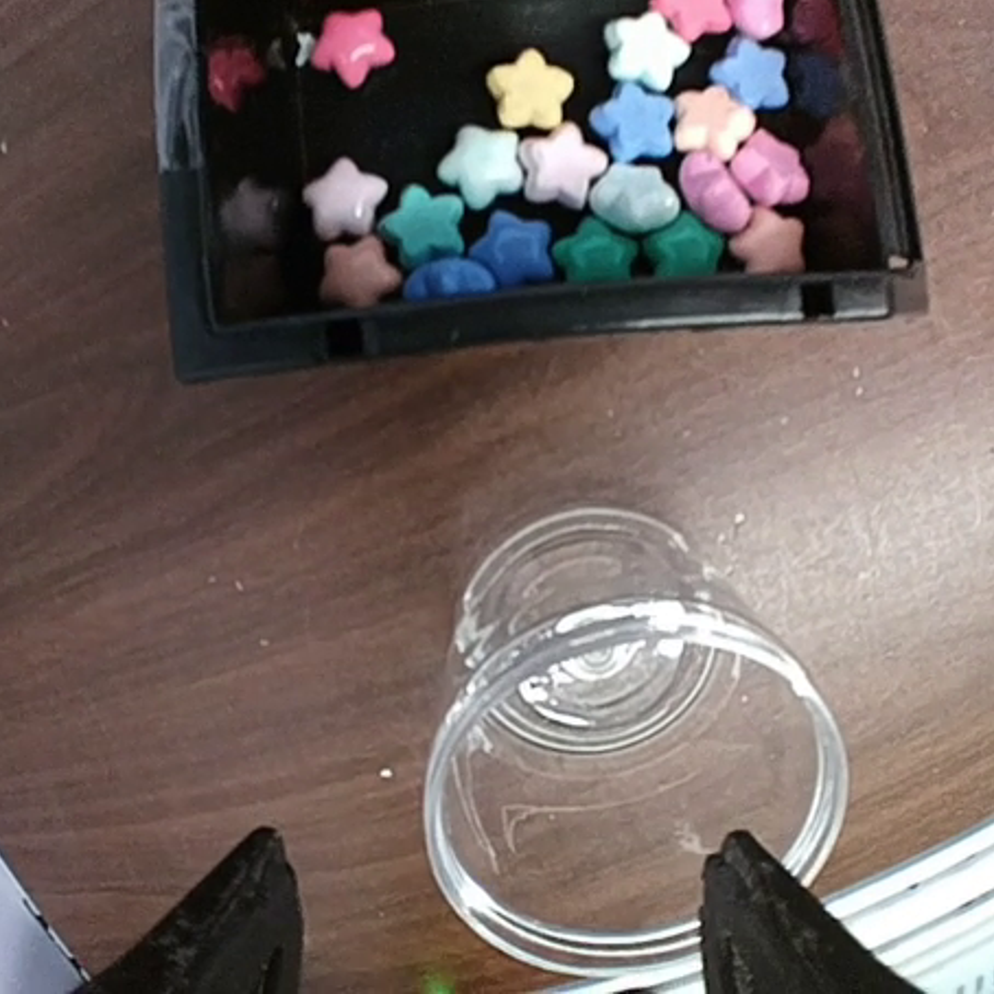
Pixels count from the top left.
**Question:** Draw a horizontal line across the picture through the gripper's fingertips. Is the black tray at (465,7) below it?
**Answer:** No.

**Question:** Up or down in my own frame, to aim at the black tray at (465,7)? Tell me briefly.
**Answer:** Up, as the camera sees it.

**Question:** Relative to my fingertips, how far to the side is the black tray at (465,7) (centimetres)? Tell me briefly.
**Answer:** Estimate: 1.0 centimetres left.

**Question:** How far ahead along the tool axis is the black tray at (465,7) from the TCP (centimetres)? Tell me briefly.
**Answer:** Roughly 16.2 centimetres.

